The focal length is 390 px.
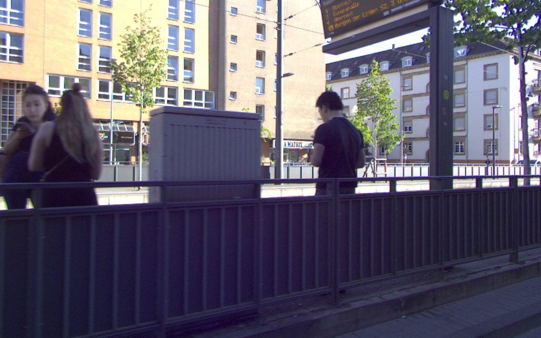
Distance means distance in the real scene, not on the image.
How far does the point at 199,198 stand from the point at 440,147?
2856 mm

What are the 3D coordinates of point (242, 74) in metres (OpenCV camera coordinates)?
(-2.85, -9.18, 38.55)

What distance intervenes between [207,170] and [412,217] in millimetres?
2176

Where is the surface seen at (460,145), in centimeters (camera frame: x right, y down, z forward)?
(2584, -319, 5593)

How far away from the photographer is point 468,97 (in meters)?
55.1

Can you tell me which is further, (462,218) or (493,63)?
(493,63)

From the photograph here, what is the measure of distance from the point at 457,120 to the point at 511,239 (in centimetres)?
5665

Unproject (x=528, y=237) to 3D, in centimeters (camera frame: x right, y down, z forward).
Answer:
(313, 80, 513)

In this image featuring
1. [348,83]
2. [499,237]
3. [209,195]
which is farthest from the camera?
[348,83]

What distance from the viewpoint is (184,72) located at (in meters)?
35.7

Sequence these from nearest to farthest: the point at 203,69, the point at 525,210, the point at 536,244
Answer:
the point at 525,210, the point at 536,244, the point at 203,69

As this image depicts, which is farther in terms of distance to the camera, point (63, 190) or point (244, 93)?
point (244, 93)

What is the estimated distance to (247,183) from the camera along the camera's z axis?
8.95 ft

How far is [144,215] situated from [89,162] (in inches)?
276

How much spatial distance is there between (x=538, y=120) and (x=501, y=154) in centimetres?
988

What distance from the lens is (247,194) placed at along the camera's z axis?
9.00 feet

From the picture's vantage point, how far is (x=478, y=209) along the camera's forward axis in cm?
442

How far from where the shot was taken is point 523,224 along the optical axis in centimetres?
502

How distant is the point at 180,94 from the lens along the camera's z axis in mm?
35492

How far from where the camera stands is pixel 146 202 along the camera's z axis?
11.2m

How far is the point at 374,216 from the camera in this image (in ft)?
11.3

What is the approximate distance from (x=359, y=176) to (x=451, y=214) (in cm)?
140

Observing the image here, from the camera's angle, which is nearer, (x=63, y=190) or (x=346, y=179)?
(x=63, y=190)
